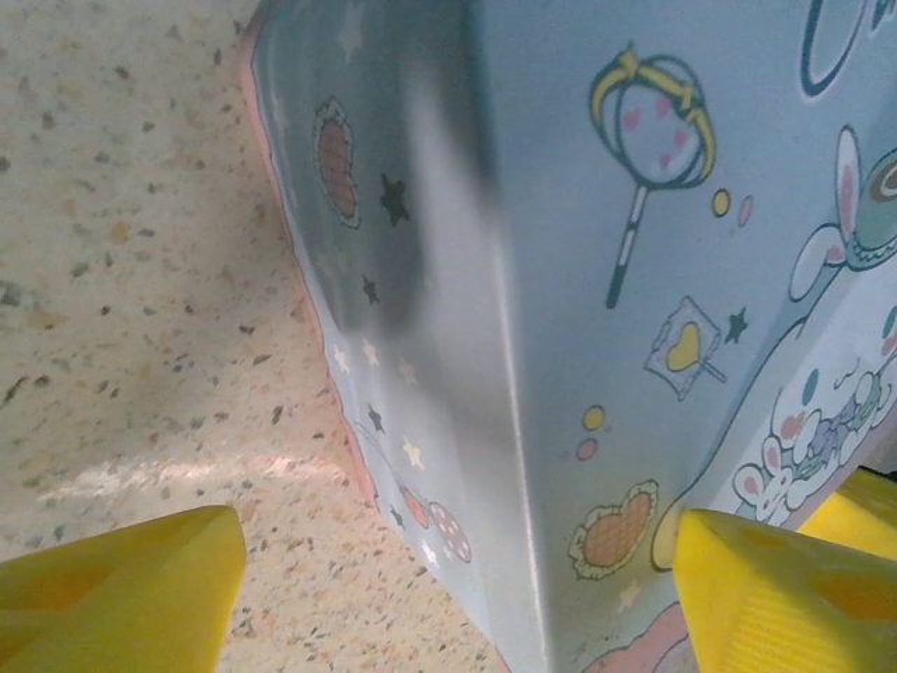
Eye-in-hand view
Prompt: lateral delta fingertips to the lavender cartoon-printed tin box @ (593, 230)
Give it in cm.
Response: Right 1.3 centimeters

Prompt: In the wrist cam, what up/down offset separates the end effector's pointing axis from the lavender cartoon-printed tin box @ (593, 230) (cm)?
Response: Up 5.7 centimeters

